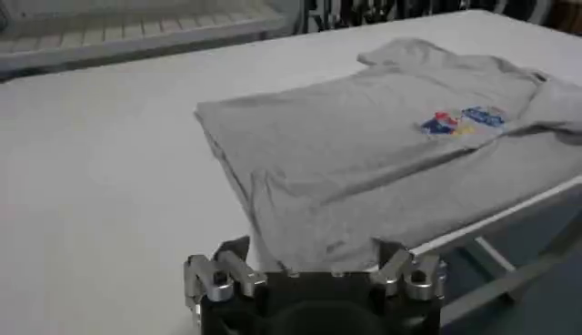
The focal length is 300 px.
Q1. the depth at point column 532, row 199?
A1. 33.8 cm

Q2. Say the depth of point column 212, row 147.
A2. 40.6 cm

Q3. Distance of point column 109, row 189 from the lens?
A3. 35.0 cm

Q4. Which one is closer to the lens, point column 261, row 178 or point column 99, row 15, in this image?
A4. point column 261, row 178

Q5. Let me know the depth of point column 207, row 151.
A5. 40.0 cm

